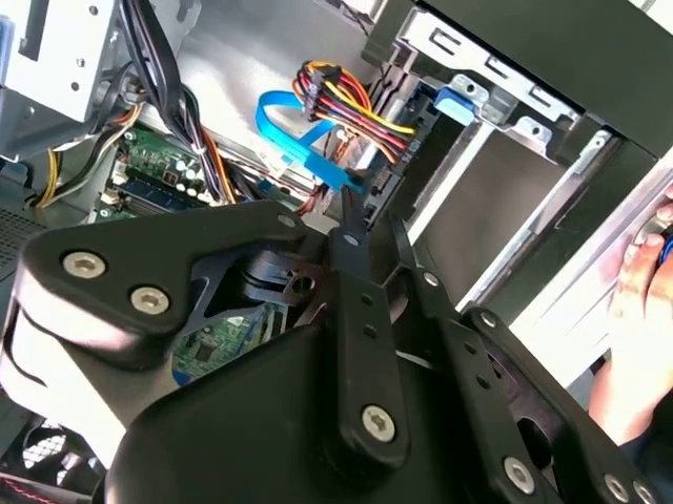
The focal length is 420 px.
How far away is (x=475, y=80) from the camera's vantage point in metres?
0.171

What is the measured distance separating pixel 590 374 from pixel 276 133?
0.491m

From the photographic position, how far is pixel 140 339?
0.068m

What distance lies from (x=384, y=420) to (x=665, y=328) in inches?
15.73

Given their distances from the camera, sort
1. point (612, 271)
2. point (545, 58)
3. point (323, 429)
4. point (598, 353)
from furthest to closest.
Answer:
point (598, 353) → point (612, 271) → point (545, 58) → point (323, 429)

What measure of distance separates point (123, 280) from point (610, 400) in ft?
1.829

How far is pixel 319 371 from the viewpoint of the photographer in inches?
3.24

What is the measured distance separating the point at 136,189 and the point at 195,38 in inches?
4.72

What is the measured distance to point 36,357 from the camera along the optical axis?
74 millimetres

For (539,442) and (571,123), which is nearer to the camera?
(539,442)

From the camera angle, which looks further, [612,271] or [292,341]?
[612,271]

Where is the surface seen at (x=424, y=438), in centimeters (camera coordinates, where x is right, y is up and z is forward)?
(1.7, -3.6, 7.8)

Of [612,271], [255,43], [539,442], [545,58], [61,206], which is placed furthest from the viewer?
[612,271]

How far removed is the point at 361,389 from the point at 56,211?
356mm

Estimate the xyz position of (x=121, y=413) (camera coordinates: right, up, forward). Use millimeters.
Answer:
(-33, -26, 64)

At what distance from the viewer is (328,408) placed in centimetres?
7.1

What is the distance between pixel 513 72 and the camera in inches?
6.25

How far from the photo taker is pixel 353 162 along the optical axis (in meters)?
0.215

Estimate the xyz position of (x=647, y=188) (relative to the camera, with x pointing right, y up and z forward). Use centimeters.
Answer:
(27.4, 5.3, 36.2)

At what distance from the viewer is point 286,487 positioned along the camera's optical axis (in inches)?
2.37

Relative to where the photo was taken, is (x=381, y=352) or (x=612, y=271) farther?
(x=612, y=271)

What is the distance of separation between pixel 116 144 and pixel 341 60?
0.602ft

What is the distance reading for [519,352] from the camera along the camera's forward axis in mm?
115
